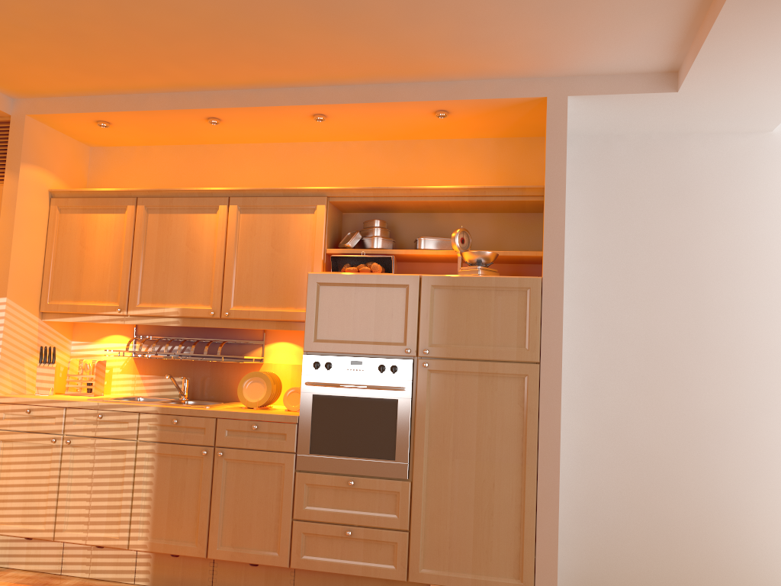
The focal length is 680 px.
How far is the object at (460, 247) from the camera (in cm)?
358.8
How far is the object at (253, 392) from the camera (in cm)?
377.0
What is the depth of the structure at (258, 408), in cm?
380.8
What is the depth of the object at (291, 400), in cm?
371.4
